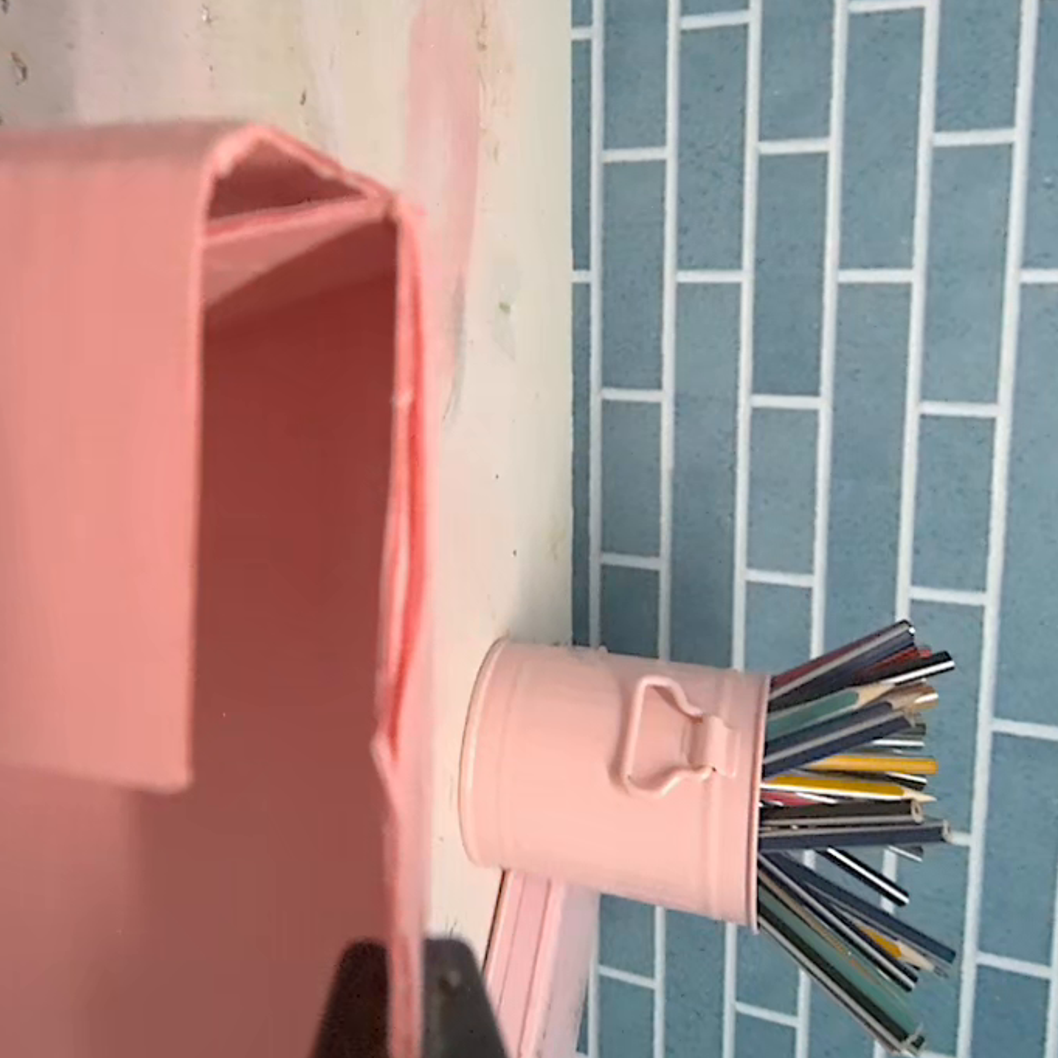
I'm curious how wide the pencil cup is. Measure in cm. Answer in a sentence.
Side to side, the width of the pencil cup is about 11.3 centimetres.
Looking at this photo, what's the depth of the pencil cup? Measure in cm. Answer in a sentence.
In this image, the depth of the pencil cup is roughly 41.1 centimetres.
